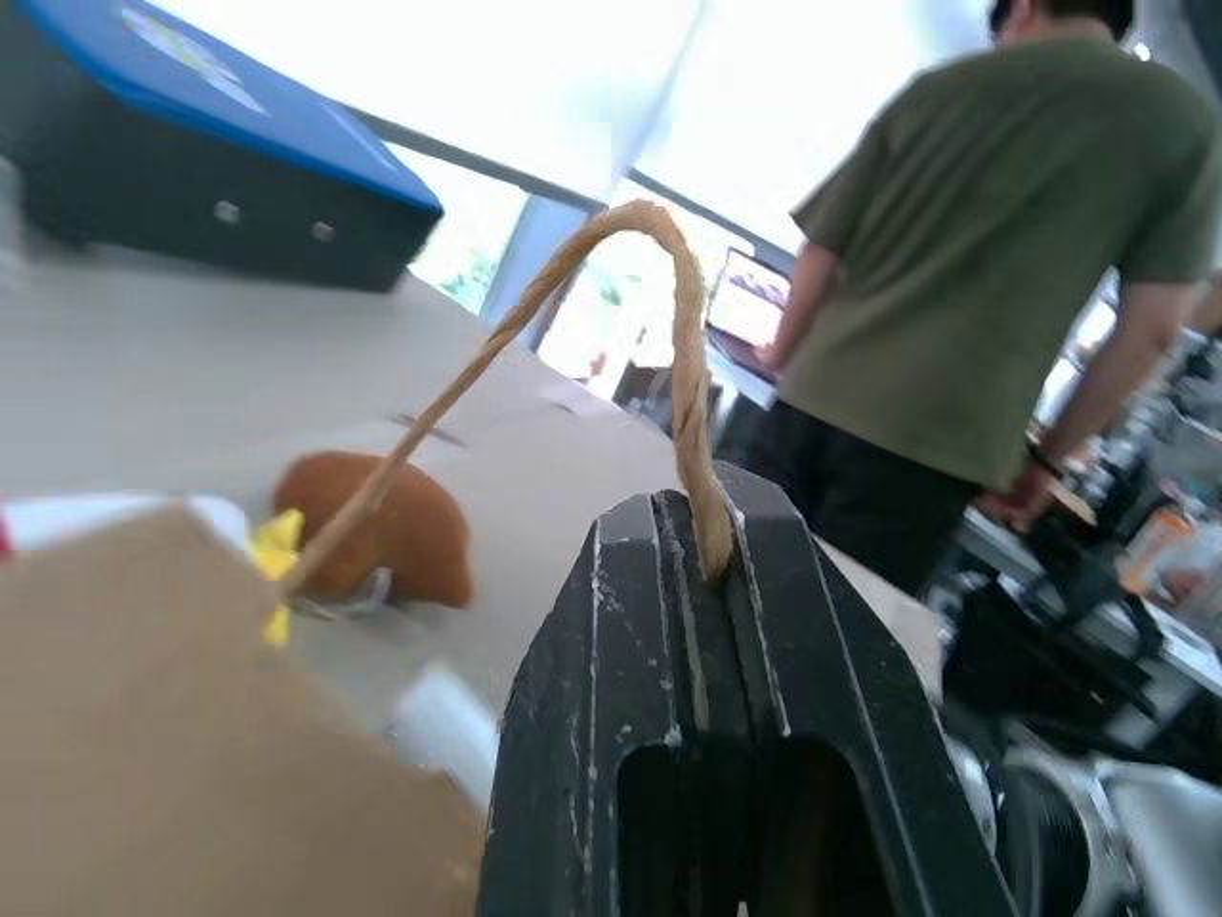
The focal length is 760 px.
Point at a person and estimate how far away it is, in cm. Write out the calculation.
Location: (957, 249)
Endpoints: (842, 163), (1132, 390)
Apparent size = sqrt((1132 - 842)^2 + (390 - 163)^2) = 368 px
Actual size: about 53.7 cm
Depth = focal length * actual size / apparent size = 760 * 53.7 / 368 = 110.9 cm
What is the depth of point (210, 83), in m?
0.512
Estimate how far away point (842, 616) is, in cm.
6.6
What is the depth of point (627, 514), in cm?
7.9
